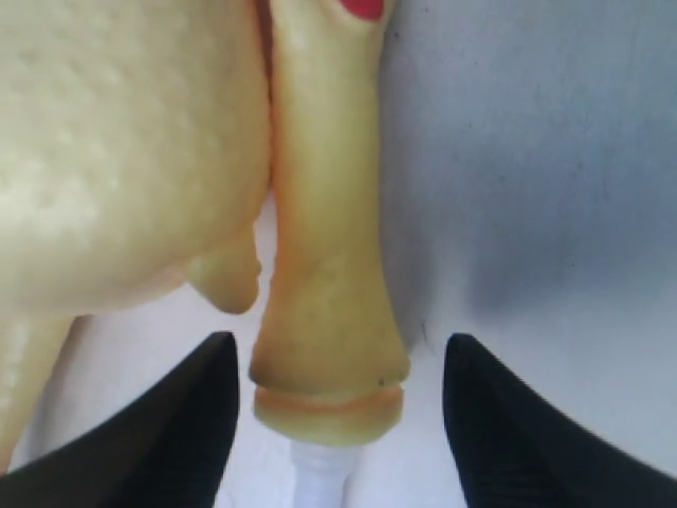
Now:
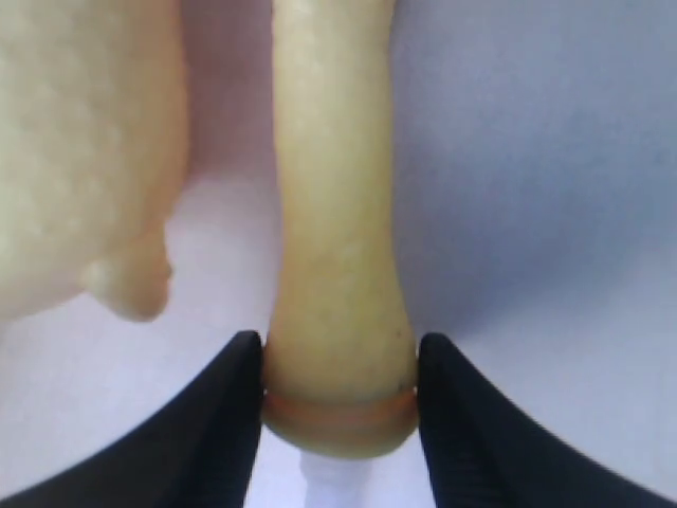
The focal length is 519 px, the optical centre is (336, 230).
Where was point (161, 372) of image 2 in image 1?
hidden
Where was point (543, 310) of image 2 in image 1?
[638, 321]
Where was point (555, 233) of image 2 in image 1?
[652, 245]
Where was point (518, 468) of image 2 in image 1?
on the gripper
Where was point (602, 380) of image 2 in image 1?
out of view
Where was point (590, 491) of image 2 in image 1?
on the gripper
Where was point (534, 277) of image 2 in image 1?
[630, 289]
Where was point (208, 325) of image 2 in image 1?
hidden
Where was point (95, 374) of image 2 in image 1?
hidden
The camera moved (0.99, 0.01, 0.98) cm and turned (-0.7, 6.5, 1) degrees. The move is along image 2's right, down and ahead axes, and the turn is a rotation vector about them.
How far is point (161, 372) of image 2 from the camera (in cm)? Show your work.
In image 1: hidden, so can't triangulate
Estimated depth ≈ 14.4 cm
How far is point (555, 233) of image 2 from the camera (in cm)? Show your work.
In image 1: (652, 245)
Lens distortion: small
Corrected for the turn = (652, 245) rotated by (0.7, -6.5, -1) degrees = (576, 233)
Parallax in x = 576 − 555 = 21 px
Pixels from centre = 576 − 336 = 240 px
Depth = (focal length × move right − pixels from centre × move ahead) ÷ parallax = (519 × 0.99 − 240 × 0.98) ÷ 21 = (513.81 − 235.2) ÷ 21 = 278.61 ÷ 21 = 13.3 cm
